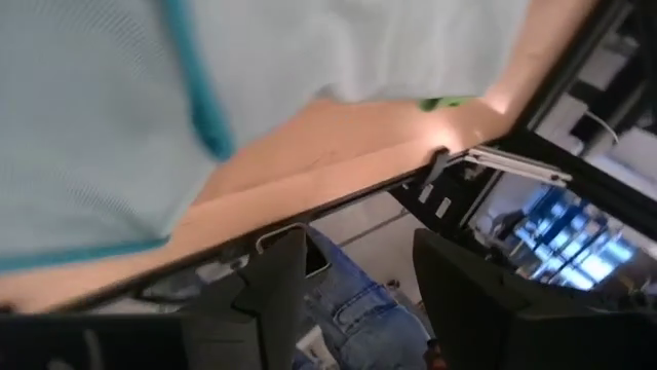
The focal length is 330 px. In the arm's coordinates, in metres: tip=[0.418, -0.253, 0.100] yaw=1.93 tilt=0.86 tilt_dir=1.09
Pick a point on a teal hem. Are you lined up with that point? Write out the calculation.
Teal hem: at (12, 263)
Where the gripper would land, going straight down: (259, 132)
Offset right in the picture ≈ -0.105 m
Offset up in the picture ≈ -0.021 m
Picture right, in the arm's axes = (cos(yaw), sin(yaw)) = (cos(1.93), sin(1.93)) = (-0.352, 0.936)
Picture up, in the arm's axes = (-sin(yaw), cos(yaw)) = (-0.936, -0.352)
Move = offset right × picture right + offset up × picture up = -0.105 × (-0.352, 0.936) + (-0.021) × (-0.936, -0.352) = (0.057, -0.091) m
Goal = tip + move = (0.418, -0.253) + (0.057, -0.091) = (0.475, -0.344) m
Length of the move = √(0.057² + (-0.091)²) = 0.107 m
Lined up (within 0.02 m)? 0.107 ≥ 0.02, so no
